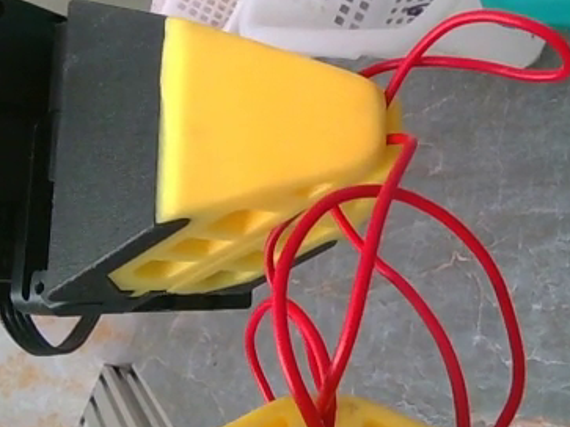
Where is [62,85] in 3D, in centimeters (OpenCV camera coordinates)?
(-4.3, -2.5, 12.1)

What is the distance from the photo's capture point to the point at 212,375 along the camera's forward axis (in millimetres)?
553

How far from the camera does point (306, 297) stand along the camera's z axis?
472 millimetres

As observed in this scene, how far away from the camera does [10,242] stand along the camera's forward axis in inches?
5.38

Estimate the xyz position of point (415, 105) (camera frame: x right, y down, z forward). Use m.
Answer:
(0.095, -0.078, 0.438)

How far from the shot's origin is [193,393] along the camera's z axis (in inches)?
22.55

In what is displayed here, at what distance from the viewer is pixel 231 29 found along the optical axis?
50.6cm

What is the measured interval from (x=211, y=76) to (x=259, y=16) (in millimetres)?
407

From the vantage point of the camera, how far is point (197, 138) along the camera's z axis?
0.097m

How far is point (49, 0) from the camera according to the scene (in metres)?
0.158

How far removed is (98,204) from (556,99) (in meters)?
0.296

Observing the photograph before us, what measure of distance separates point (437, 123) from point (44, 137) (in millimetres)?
323

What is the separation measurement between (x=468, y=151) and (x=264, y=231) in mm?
297

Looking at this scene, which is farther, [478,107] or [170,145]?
[478,107]

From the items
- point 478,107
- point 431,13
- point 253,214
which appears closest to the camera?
point 253,214

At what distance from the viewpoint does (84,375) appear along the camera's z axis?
30.70 inches

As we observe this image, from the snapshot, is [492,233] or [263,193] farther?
[492,233]

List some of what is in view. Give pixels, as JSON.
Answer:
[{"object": "red cable", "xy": [457, 225]}]
